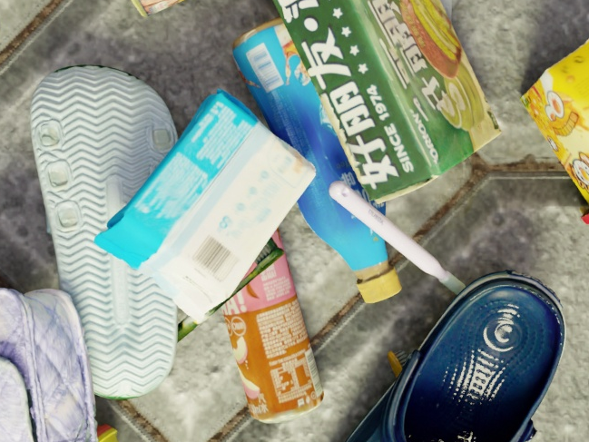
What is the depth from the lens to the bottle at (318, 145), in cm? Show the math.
Opposite edges: (254, 27), (379, 301)
Real span across the view ≈ 22.3 cm
Apparent span = √((379 - 254)² + (301 - 27)²) = 301 px
Focal length ≈ 830 px
Distance from the camera = focal length · real span / apparent span = 830 · 22.3 / 301 = 61.5 cm
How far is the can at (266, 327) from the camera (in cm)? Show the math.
Opposite edges: (253, 278), (292, 418)
Real span across the view ≈ 10.9 cm
Apparent span = √((292 - 253)² + (418 - 278)²) = 145 px
Distance from the camera = focal length · real span / apparent span = 830 · 10.9 / 145 = 62.4 cm
